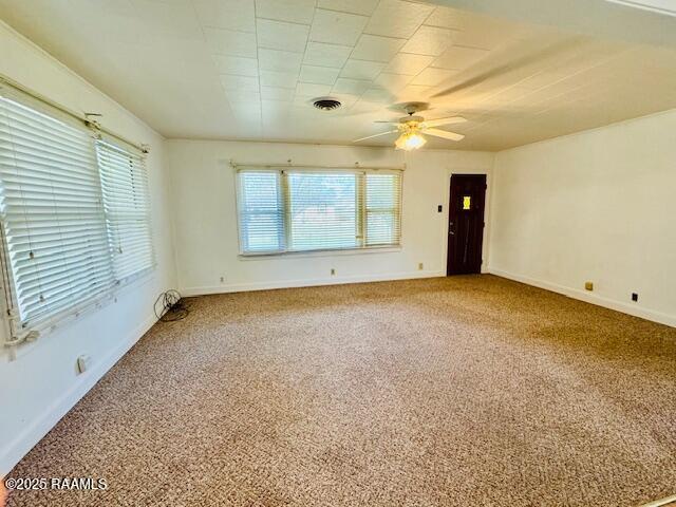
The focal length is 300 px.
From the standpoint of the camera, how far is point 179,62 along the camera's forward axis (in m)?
2.16

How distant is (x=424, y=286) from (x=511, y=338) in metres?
2.07

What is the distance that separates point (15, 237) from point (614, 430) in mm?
3748

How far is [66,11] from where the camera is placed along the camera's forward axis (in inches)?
62.8

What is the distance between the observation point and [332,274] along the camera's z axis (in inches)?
209

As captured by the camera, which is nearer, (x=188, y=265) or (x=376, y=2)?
(x=376, y=2)

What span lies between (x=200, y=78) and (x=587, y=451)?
12.0ft

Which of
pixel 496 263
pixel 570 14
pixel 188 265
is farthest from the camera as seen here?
pixel 496 263

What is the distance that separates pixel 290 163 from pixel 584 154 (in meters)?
4.29

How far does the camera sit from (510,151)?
5422mm

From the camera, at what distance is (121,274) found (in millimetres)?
2926

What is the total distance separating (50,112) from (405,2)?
2.38m

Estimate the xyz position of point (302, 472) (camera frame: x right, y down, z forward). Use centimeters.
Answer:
(-18, 114, 155)

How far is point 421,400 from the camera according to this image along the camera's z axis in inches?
83.6

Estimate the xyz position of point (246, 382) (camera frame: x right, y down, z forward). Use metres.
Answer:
(-0.73, 1.04, 2.38)

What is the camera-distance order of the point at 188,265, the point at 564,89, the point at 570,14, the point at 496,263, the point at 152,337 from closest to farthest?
the point at 570,14, the point at 564,89, the point at 152,337, the point at 188,265, the point at 496,263

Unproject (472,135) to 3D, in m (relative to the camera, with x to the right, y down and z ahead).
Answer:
(1.99, -1.74, 4.39)

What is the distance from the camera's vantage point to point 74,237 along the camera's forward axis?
2.25m

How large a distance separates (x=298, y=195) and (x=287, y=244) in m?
0.83

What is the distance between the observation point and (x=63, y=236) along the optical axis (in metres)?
2.13

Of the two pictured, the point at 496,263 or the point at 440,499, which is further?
the point at 496,263

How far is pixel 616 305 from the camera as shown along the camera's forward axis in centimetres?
388

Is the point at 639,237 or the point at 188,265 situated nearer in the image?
the point at 639,237
